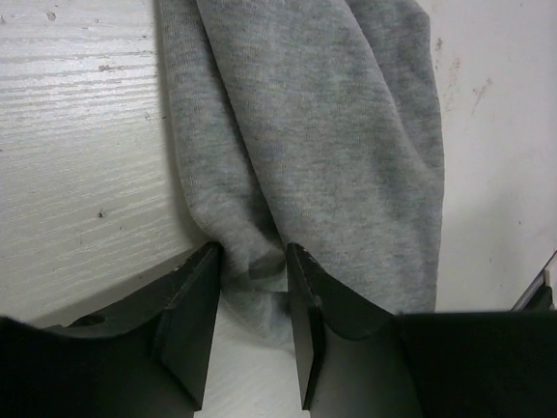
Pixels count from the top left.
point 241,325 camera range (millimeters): 164
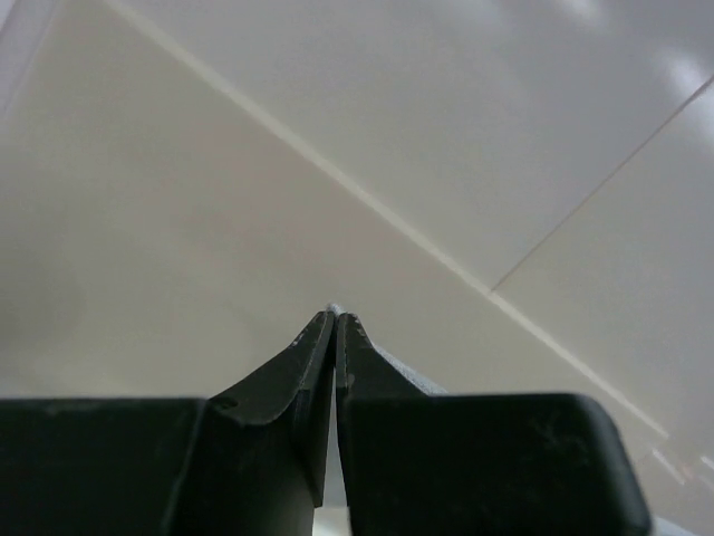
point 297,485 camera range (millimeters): 60
